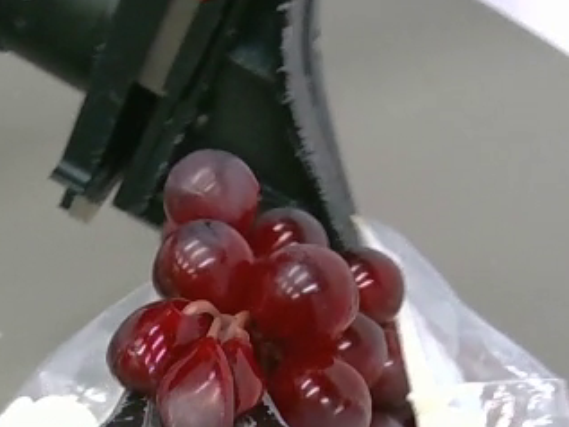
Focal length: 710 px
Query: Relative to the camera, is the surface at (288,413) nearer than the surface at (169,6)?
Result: yes
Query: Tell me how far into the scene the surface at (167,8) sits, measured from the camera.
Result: 17cm
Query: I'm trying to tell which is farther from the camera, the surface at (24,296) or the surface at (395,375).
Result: the surface at (24,296)
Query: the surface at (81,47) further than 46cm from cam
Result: no
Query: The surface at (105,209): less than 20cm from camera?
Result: no
